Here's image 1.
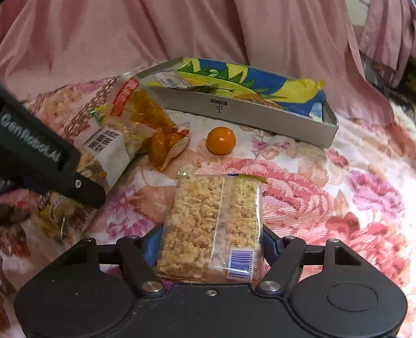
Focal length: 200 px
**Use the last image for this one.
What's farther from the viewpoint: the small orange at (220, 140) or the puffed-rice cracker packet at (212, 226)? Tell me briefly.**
The small orange, by depth.

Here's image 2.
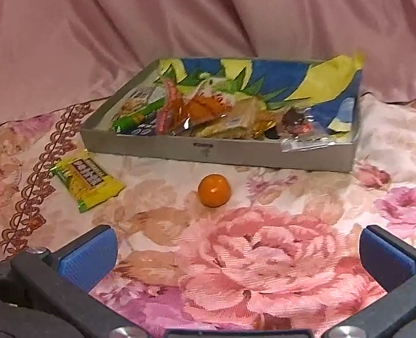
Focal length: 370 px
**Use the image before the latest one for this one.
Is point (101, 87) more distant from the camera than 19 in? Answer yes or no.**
No.

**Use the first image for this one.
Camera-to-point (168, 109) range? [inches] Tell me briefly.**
11.8 in from the camera.

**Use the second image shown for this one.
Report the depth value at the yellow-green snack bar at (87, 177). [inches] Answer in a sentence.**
That's 16.9 in.

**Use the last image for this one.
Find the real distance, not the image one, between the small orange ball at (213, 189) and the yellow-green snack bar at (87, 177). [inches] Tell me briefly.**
Around 6.2 in.

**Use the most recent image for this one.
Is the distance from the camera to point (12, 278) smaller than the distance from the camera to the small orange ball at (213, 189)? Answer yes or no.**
Yes.

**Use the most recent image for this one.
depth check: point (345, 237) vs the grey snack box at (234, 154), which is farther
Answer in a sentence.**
The grey snack box at (234, 154) is deeper.

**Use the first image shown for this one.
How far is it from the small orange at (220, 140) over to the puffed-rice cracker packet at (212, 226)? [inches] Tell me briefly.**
Straight line: 4.9 in.

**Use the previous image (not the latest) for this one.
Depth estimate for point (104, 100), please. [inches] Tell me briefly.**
Somewhere near 12.8 in.

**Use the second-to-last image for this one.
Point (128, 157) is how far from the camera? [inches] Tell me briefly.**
About 6.9 in.

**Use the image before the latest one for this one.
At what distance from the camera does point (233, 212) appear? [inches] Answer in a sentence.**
That's 4.9 in.

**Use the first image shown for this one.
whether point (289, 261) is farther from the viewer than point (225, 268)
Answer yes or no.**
No.

